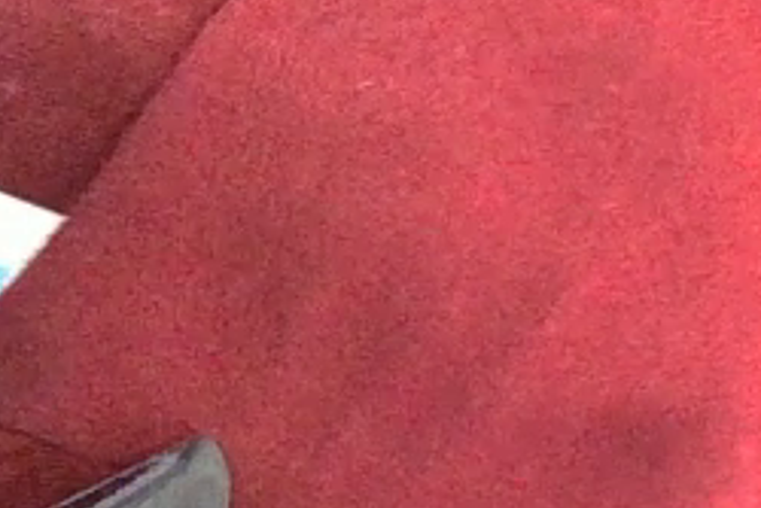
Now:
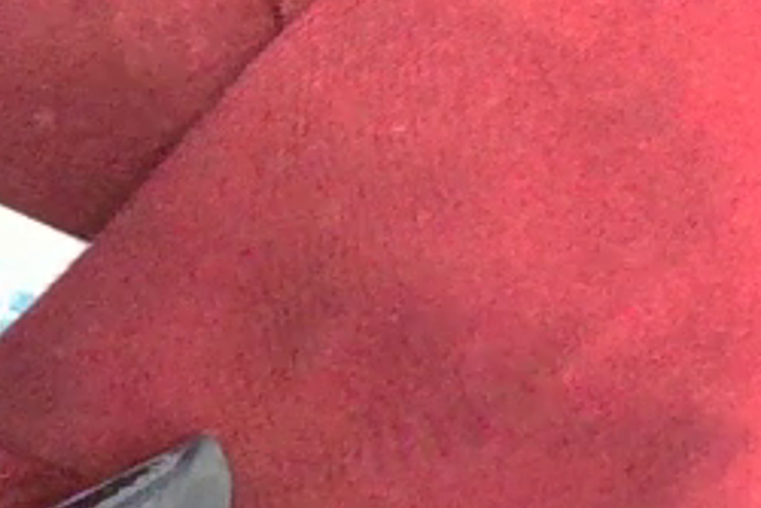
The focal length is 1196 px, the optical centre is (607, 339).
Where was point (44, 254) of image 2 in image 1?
[18, 227]
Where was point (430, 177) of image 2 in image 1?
[402, 138]
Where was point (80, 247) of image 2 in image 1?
[56, 221]
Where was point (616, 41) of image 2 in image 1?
out of view
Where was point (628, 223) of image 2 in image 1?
[603, 178]
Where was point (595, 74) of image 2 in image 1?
[564, 28]
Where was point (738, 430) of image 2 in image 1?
[720, 383]
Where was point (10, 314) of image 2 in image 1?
out of view
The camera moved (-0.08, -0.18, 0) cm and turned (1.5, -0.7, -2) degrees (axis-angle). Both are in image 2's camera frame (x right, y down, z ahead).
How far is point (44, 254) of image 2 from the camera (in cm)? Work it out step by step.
Match in image 1: (18, 227)
Lens distortion: small
Corrected for the turn = (18, 227) rotated by (-1.5, 0.7, 2) degrees = (41, 239)
Shift in y = 239 − 254 = -15 px
Pixels from centre = 239 − 339 = -100 px
Depth = (focal length × move down − pixels from centre × move ahead) ÷ shift = (1196 × (-0.18) − (-100) × 0) ÷ (-15) = (-215.28 − 0) ÷ (-15) = -215.28 ÷ (-15) = 14.4 cm
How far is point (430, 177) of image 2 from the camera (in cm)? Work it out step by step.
Match in image 1: (402, 138)
Lens distortion: small
Corrected for the turn = (402, 138) rotated by (-1.5, 0.7, 2) degrees = (424, 164)
Shift in y = 164 − 177 = -13 px
Pixels from centre = 164 − 339 = -175 px
Depth = (focal length × move down − pixels from centre × move ahead) ÷ shift = (1196 × (-0.18) − (-175) × 0) ÷ (-13) = (-215.28 − 0) ÷ (-13) = -215.28 ÷ (-13) = 16.6 cm
